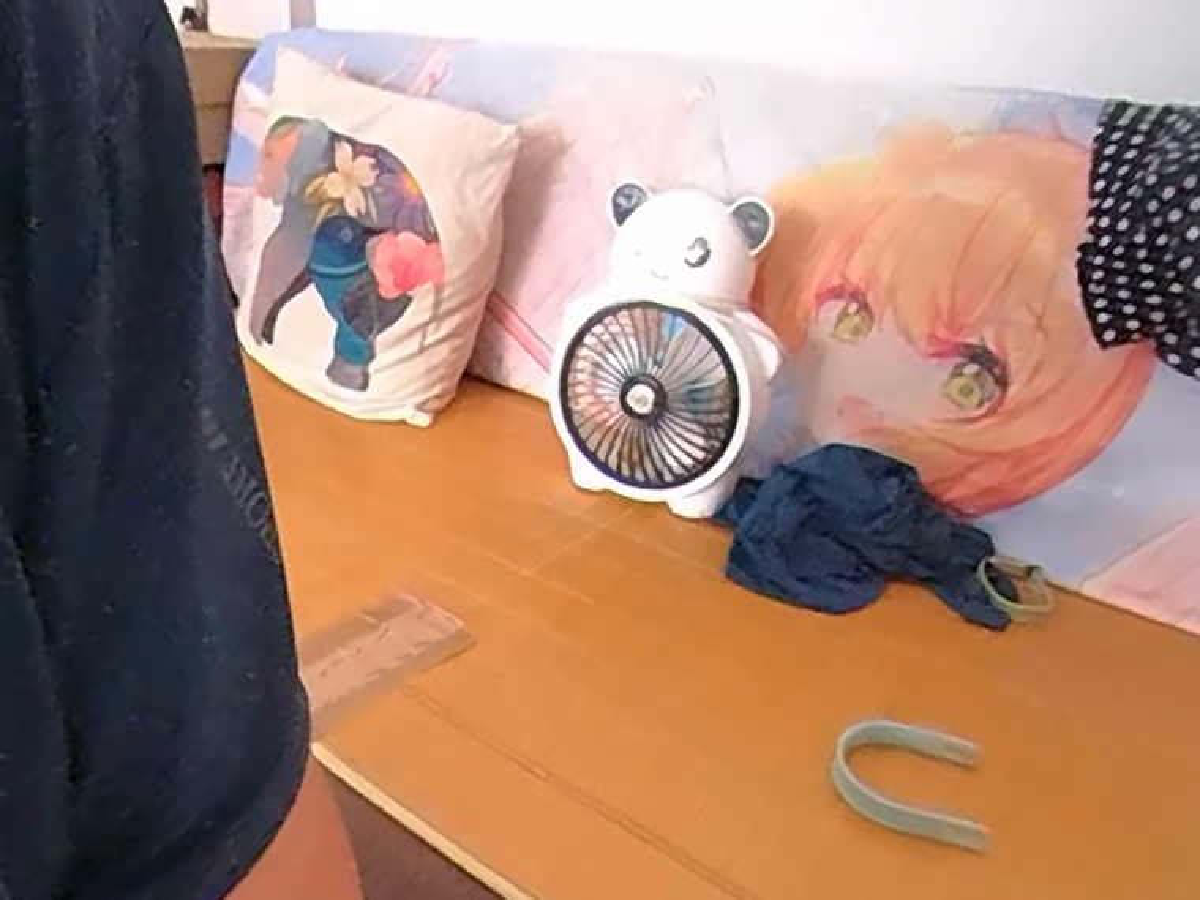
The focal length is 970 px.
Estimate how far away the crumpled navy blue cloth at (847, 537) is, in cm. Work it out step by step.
Edges: (712, 517), (992, 545)
Actual size ≈ 26.8 cm
Apparent size = √((992 - 712)² + (545 - 517)²) = 281 px
Depth = focal length · actual size / apparent size = 970 · 26.8 / 281 = 92.5 cm
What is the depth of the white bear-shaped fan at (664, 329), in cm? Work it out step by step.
Edges: (681, 188), (684, 518)
Actual size ≈ 33.4 cm
Apparent size = √((684 - 681)² + (518 - 188)²) = 330 px
Depth = focal length · actual size / apparent size = 970 · 33.4 / 330 = 98.2 cm
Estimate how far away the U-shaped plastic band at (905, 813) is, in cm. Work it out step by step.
Edges: (836, 792), (987, 830)
Actual size ≈ 10.2 cm
Apparent size = √((987 - 836)² + (830 - 792)²) = 156 px
Depth = focal length · actual size / apparent size = 970 · 10.2 / 156 = 63.4 cm
